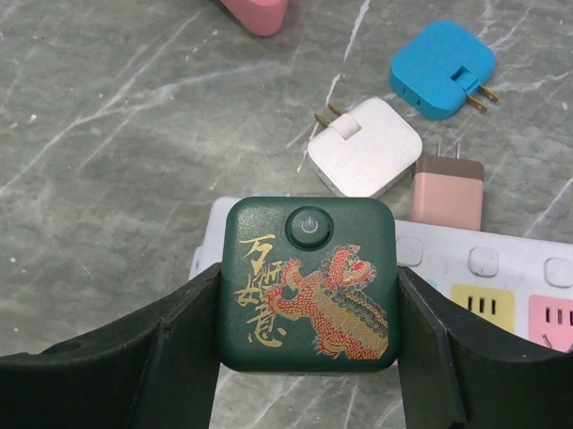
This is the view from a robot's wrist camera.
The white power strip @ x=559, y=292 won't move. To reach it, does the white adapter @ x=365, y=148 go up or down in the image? Down
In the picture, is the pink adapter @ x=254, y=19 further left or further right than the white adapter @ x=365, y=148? Left
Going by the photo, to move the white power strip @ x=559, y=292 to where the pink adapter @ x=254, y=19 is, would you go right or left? Left
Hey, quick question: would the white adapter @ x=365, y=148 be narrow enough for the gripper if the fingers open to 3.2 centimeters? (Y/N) N
